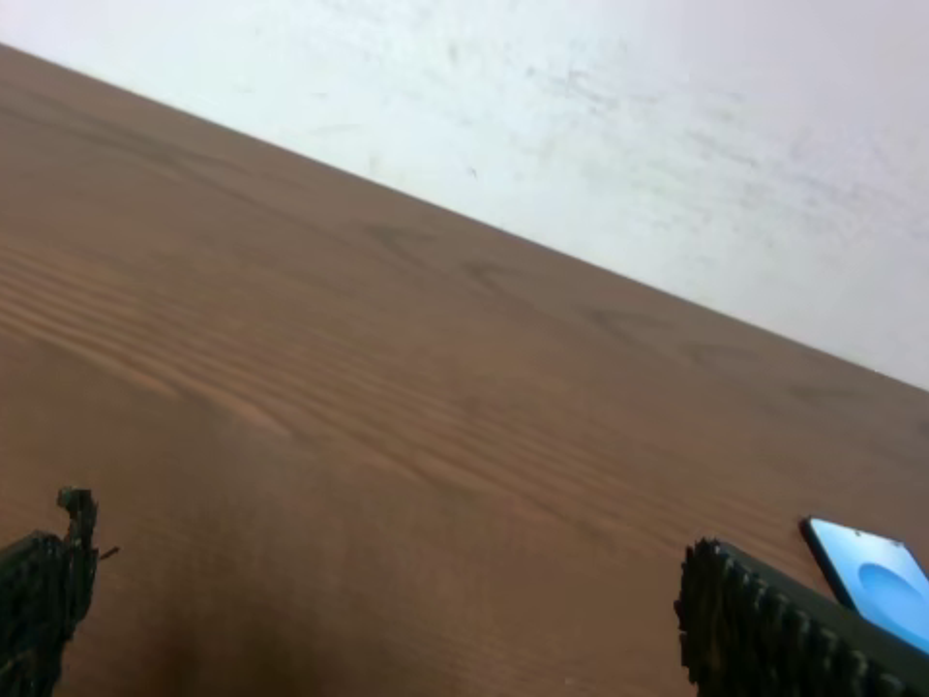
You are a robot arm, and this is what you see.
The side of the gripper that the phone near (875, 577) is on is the right.
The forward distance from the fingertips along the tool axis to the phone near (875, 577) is 19.7 cm.
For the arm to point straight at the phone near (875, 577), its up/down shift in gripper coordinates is 20.7 cm down.
